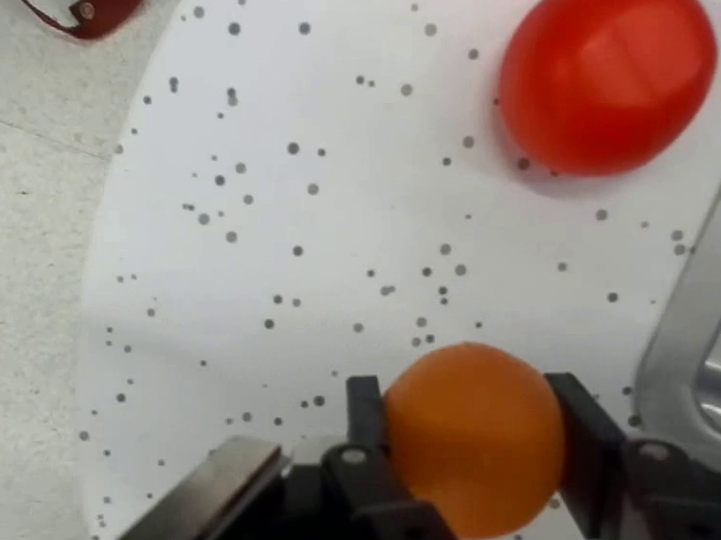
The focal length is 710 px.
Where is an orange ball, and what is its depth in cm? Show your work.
Location: (472, 407)
Opposite edges: (410, 368), (546, 504)
Apparent span = sqrt((546 - 410)^2 + (504 - 368)^2) = 192 px
Actual span ≈ 4.0 cm
Depth = focal length * actual span / apparent span = 710 * 4.0 / 192 = 14.8 cm
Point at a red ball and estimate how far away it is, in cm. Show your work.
Location: (613, 54)
Opposite edges: (500, 85), (708, 85)
Apparent span = 708 - 500 = 208 px
Actual span ≈ 4.6 cm
Depth = focal length * actual span / apparent span = 710 * 4.6 / 208 = 15.7 cm
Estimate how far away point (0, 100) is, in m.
0.790
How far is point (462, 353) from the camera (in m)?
0.159
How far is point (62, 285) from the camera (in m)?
0.830
